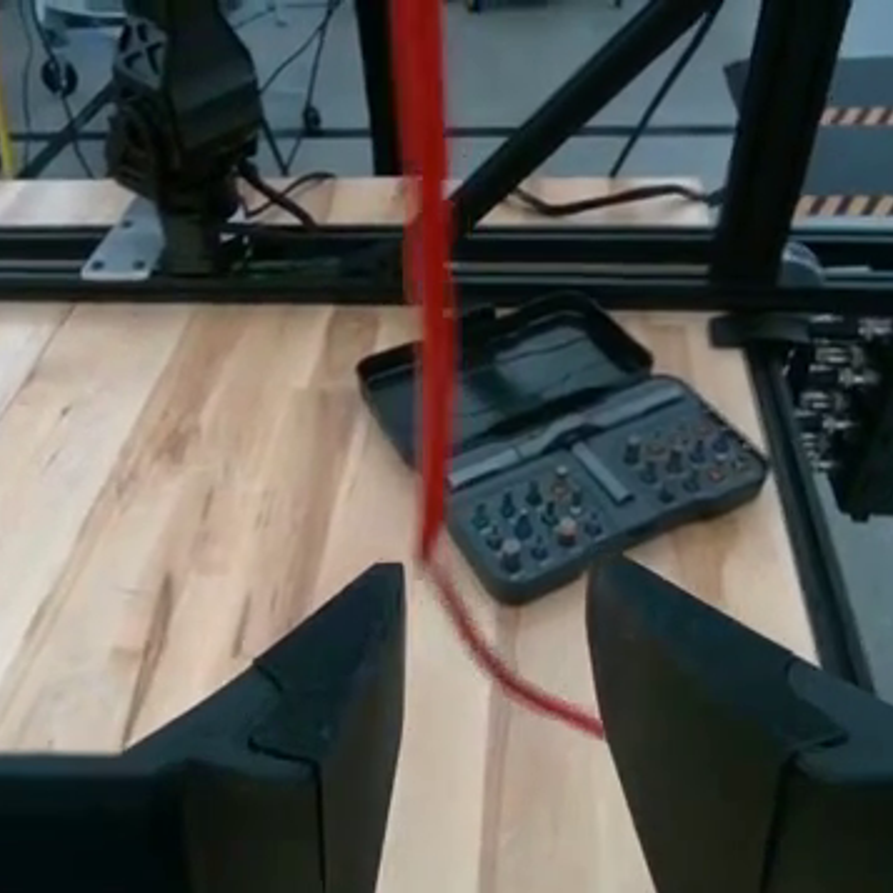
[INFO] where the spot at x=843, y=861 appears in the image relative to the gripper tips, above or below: below
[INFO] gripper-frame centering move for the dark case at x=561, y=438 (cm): right by 5.8; down by 8.0
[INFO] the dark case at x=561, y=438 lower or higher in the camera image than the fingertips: higher
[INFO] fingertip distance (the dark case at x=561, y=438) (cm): 32.2
